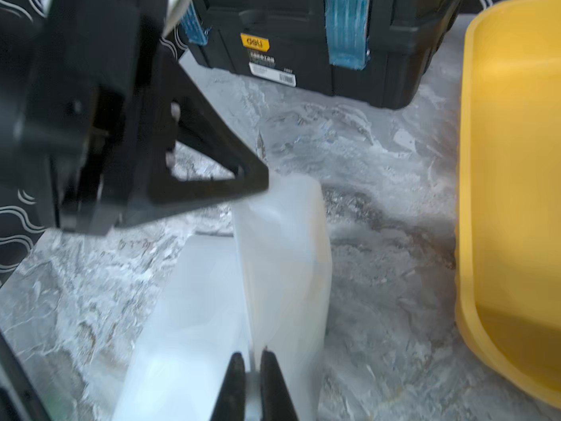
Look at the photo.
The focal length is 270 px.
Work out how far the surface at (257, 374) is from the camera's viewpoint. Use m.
Roughly 0.088 m
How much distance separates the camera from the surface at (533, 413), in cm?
Roughly 22.3 cm
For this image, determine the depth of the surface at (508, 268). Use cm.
Roughly 26.6 cm
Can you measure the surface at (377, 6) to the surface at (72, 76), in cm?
Roughly 28.5 cm
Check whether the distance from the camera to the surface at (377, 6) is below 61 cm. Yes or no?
Yes
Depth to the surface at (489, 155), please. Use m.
Roughly 0.316 m
